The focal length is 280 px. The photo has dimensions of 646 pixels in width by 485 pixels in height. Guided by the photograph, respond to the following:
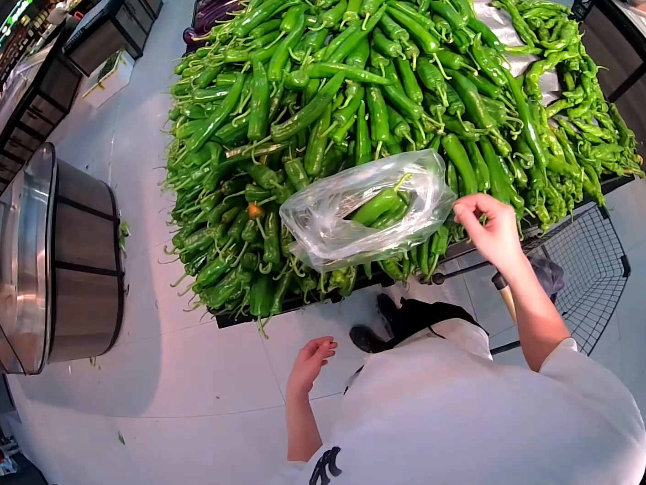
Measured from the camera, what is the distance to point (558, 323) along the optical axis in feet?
1.007

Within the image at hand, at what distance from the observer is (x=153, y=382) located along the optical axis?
153.5 centimetres

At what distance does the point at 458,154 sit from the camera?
1.548 feet

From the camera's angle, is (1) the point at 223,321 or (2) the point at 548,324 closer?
(2) the point at 548,324

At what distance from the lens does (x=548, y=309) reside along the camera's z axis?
0.310m

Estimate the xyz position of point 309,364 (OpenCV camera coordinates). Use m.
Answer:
(-0.031, 0.239, 0.518)

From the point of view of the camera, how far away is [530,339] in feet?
1.095

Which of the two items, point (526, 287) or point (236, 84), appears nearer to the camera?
point (526, 287)

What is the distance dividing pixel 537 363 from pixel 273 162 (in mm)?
601

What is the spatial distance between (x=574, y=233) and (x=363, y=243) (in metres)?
1.274

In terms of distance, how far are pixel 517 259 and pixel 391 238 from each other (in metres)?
0.189

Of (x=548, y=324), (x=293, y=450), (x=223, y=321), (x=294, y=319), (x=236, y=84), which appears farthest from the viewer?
(x=294, y=319)

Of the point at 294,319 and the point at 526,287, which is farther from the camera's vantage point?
the point at 294,319

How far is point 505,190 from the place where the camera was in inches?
18.20

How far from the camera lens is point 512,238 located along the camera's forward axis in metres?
0.317

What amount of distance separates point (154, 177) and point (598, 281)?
2877 millimetres

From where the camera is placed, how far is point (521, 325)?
0.344m

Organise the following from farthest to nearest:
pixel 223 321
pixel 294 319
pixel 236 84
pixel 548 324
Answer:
pixel 294 319 → pixel 223 321 → pixel 236 84 → pixel 548 324

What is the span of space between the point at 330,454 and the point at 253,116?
0.526m

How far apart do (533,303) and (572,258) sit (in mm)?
1110

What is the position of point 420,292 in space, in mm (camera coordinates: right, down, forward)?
(552, 291, 1525)

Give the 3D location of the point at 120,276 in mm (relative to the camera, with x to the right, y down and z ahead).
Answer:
(-1571, 261, 1740)

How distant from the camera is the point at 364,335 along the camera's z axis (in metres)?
1.388
